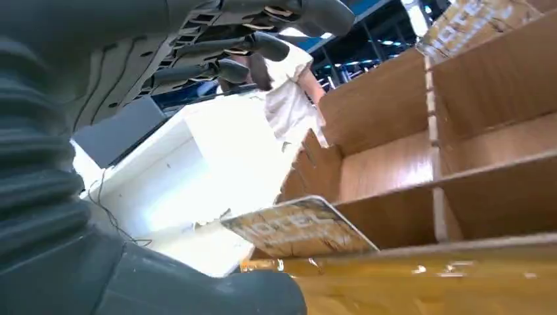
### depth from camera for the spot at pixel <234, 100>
It's roughly 61.3 centimetres from the lens.

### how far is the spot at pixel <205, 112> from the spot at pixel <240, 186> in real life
About 15.5 centimetres.

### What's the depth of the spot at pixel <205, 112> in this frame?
The camera is 53.5 centimetres from the spot at pixel <205, 112>.

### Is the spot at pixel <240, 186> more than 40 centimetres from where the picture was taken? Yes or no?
yes

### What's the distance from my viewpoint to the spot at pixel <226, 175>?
52.8 centimetres.

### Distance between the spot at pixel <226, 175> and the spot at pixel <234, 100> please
Looks like 18.0 centimetres.

